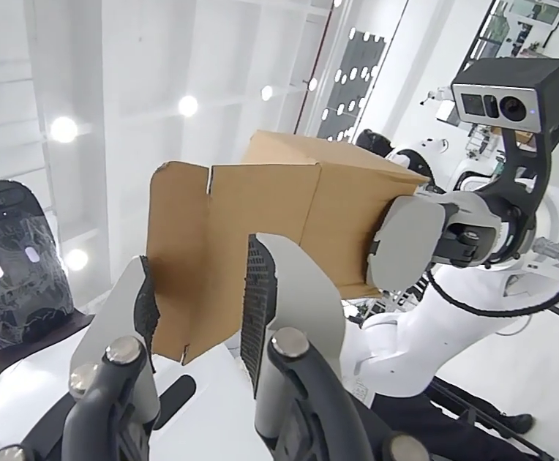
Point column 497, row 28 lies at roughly 562.8cm from the camera.
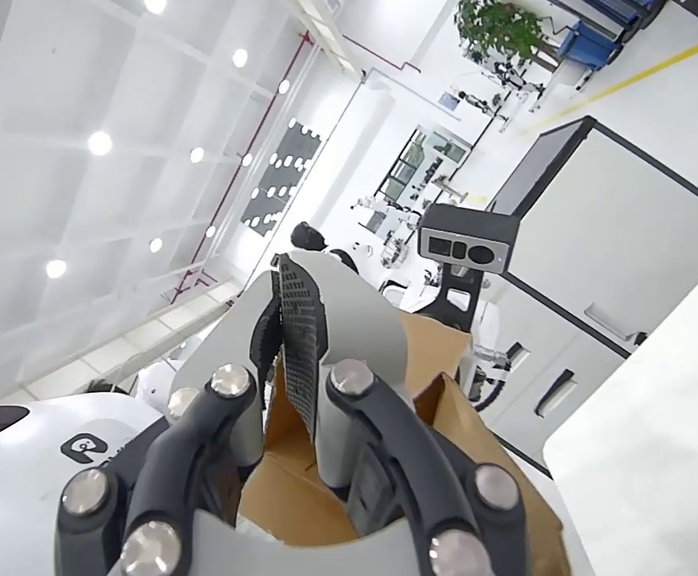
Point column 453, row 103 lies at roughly 660.8cm from the camera.
